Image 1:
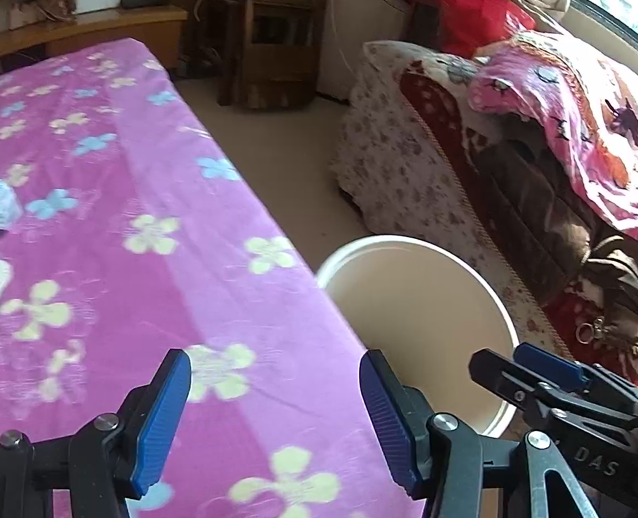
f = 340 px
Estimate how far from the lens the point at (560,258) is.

Roughly 0.465 meters.

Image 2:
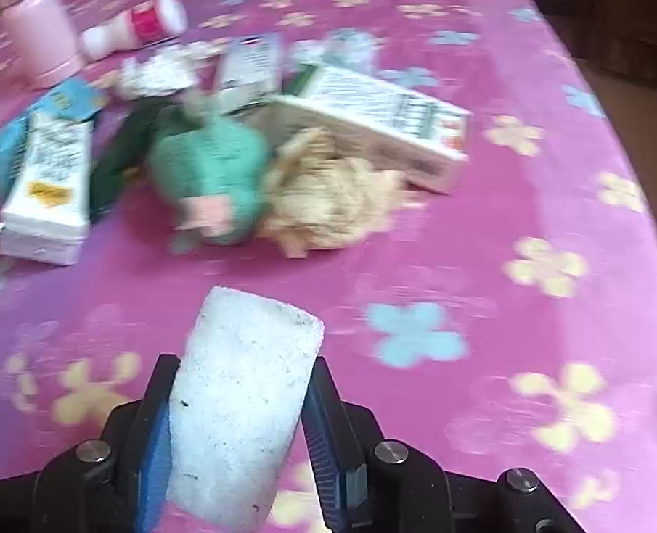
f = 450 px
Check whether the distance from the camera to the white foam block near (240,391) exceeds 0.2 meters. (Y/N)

N.

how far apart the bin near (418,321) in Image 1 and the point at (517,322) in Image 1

Roughly 0.259 meters.

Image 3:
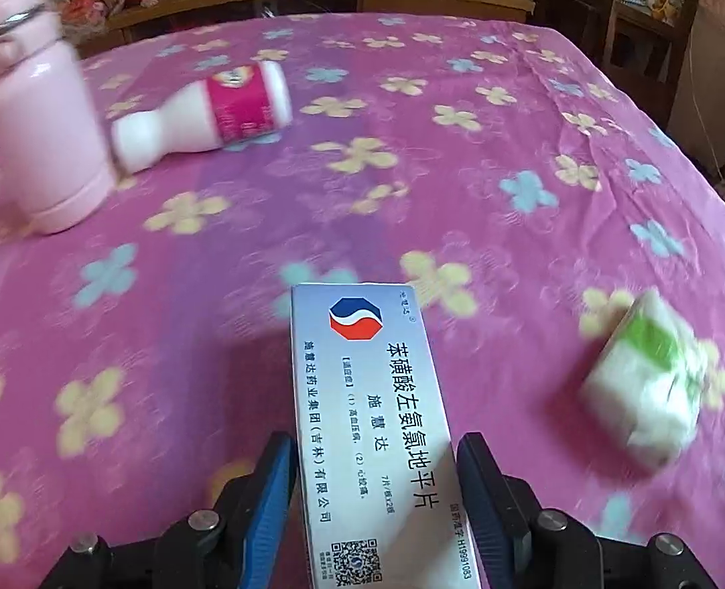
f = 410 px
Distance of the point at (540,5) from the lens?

Roughly 1.157 meters.

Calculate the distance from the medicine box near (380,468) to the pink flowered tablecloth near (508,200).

Roughly 0.177 meters.

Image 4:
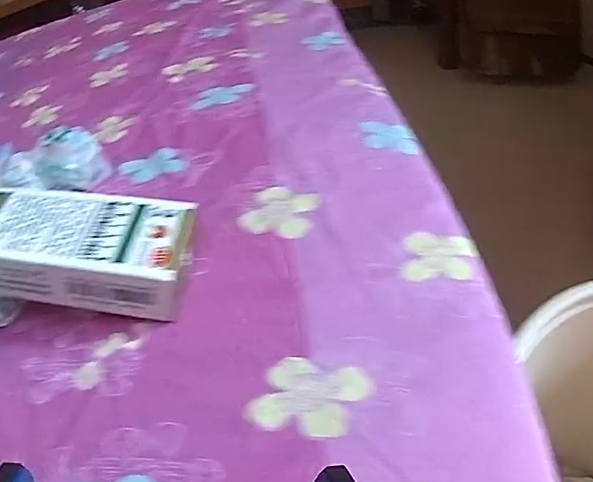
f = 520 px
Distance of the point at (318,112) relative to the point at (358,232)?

Roughly 0.118 meters.

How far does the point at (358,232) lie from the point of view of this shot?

Roughly 0.247 meters.

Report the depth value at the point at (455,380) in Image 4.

Roughly 0.185 meters.

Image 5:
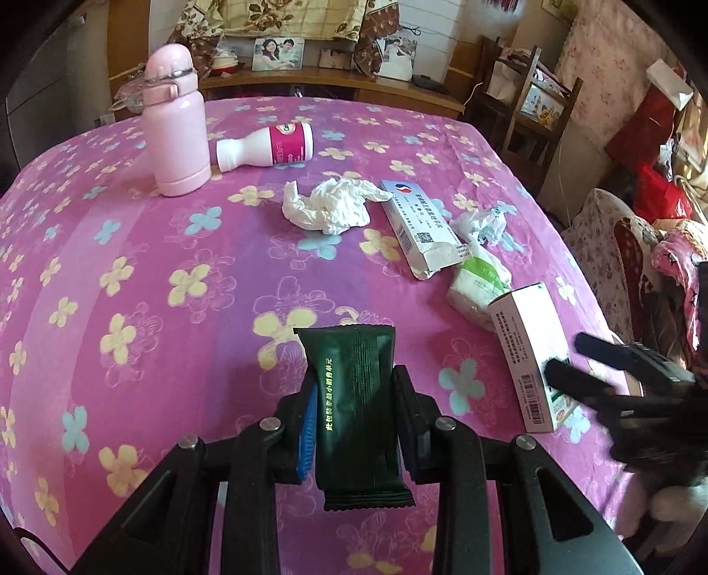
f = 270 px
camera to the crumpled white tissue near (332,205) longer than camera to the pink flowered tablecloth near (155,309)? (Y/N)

Y.

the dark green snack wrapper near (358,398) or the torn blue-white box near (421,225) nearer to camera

The dark green snack wrapper.

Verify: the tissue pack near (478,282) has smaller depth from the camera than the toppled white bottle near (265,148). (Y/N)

Y.

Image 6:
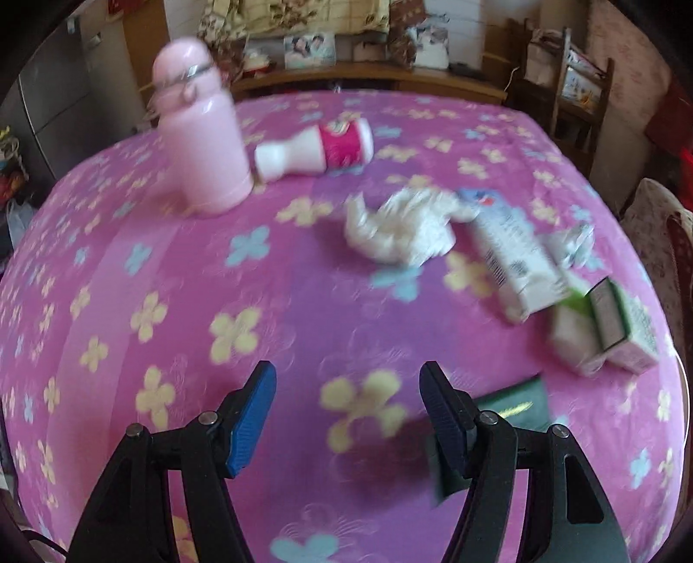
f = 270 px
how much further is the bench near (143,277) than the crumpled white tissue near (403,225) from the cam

Roughly 0.025 meters.

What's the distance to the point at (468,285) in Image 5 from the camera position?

Roughly 0.197 meters.

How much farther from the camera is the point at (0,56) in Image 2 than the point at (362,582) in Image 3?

0.440 meters.

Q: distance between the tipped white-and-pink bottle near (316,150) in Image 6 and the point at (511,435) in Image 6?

Roughly 0.244 meters.

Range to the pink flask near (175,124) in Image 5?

Roughly 0.168 meters.

